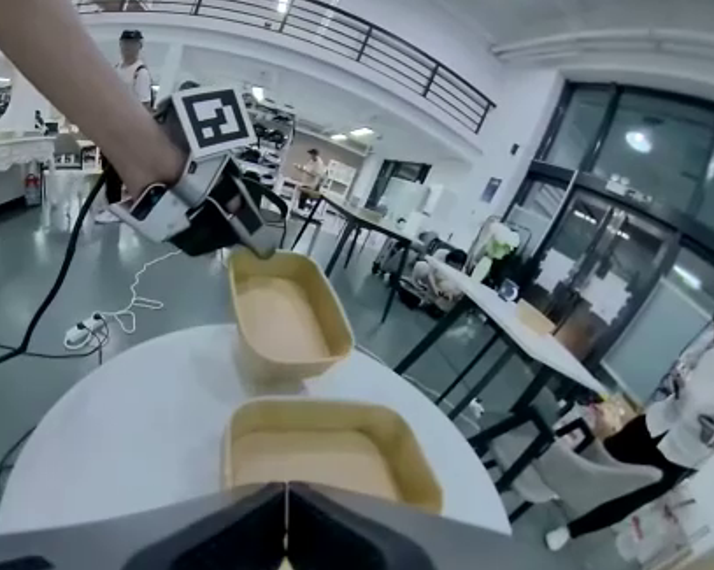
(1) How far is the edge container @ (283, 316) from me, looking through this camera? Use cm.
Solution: Its depth is about 29.7 cm.
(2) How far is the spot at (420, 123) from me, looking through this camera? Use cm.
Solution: Its depth is about 439.2 cm.
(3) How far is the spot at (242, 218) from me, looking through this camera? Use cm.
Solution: Its depth is about 26.4 cm.
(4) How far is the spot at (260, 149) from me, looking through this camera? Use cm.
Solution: Its depth is about 411.5 cm.
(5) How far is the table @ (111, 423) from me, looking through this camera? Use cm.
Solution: Its depth is about 13.8 cm.
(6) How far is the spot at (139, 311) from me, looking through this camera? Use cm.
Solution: Its depth is about 115.3 cm.
